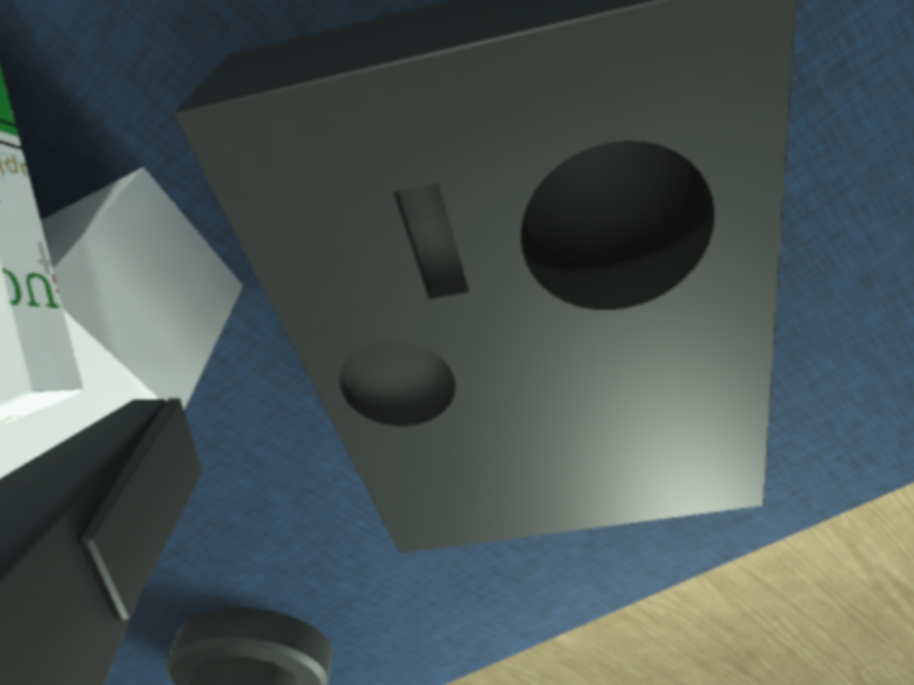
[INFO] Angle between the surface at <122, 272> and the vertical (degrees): 0 degrees
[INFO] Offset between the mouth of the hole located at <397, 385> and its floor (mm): 6 mm
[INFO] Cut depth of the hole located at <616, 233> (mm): 25 mm
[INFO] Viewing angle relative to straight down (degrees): 39 degrees
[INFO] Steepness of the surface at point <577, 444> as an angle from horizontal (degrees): 0 degrees
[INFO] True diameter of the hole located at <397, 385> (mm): 35 mm
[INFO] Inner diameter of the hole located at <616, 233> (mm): 49 mm
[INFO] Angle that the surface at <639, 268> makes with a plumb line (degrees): 0 degrees
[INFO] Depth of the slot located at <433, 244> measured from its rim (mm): 5 mm
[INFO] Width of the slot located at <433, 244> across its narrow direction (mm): 11 mm
